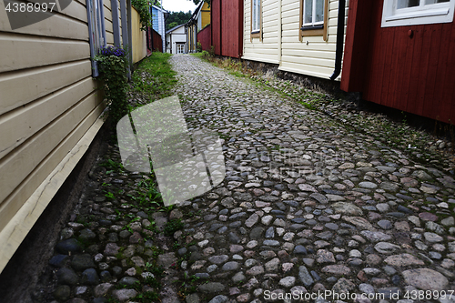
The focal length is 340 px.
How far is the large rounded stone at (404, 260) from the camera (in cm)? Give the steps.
Endpoints: (385, 262), (421, 259)
Real span ≈ 23.0 cm
Span in pixels = sqrt((421 - 385)^2 + (262 - 259)^2) = 36 px
Depth = focal length * real span / span in pixels = 340 * 23.0 / 36 = 217.2 cm
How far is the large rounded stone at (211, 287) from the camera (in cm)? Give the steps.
Endpoints: (198, 287), (224, 287)
Real span ≈ 16.4 cm
Span in pixels = 224 - 198 = 26 px
Depth = focal length * real span / span in pixels = 340 * 16.4 / 26 = 214.5 cm
